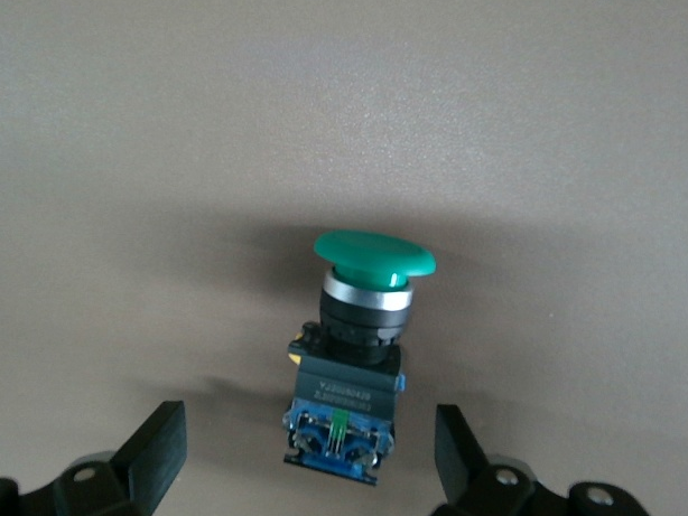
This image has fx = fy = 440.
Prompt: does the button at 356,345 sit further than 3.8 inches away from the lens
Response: yes

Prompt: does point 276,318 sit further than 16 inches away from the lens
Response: no

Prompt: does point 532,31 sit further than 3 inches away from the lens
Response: yes

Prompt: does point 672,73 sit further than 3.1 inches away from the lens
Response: yes

